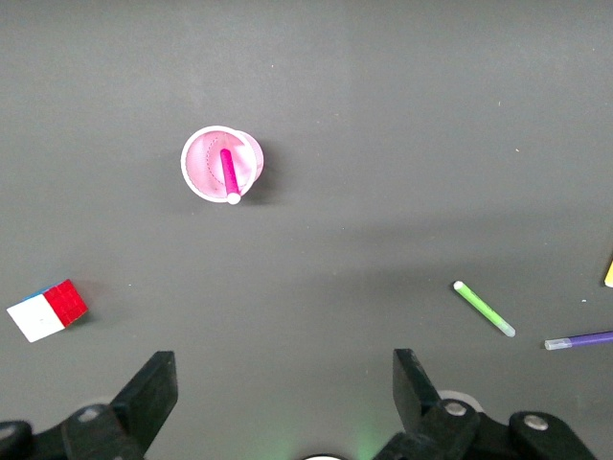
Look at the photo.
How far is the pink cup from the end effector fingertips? 40.2 cm
